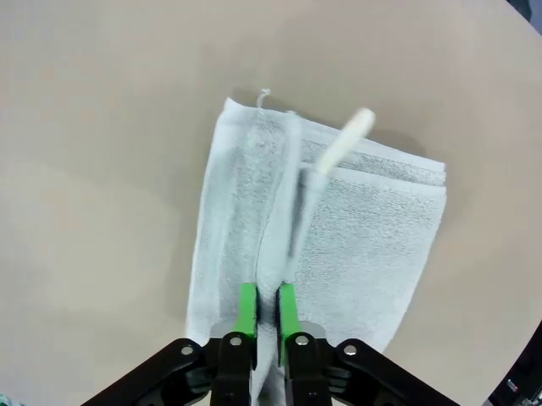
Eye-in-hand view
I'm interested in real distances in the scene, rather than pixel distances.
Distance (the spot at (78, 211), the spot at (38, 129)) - 6.6 cm
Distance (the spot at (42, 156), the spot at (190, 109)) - 11.5 cm
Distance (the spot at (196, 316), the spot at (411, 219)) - 16.8 cm
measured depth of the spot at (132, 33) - 15.6 cm
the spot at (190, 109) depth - 17.7 cm
